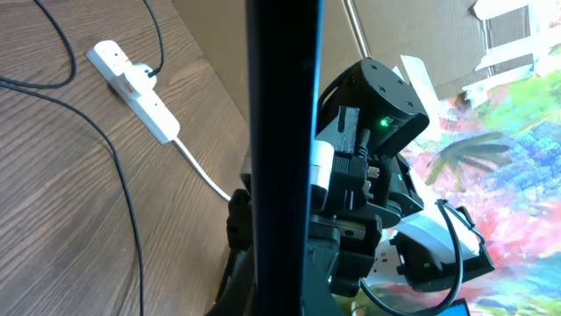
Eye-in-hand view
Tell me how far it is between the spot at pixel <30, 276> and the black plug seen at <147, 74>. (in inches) Around 13.6 in
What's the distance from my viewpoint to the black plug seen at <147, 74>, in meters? Around 0.510 m
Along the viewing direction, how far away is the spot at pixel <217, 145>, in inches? Around 29.8 in
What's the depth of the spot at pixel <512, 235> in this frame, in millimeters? Around 1168 mm
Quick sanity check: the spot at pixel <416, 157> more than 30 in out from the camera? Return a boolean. True
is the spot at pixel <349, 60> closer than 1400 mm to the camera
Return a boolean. True
